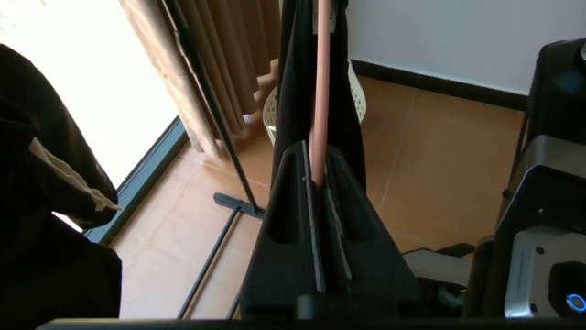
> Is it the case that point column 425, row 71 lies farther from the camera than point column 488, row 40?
Yep.
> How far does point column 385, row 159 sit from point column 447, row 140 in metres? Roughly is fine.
0.3 meters.
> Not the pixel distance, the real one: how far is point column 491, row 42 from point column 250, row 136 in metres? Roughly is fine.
1.2 meters.
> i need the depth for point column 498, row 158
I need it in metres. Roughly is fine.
1.3 meters.
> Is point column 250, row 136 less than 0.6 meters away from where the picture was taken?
Nope.
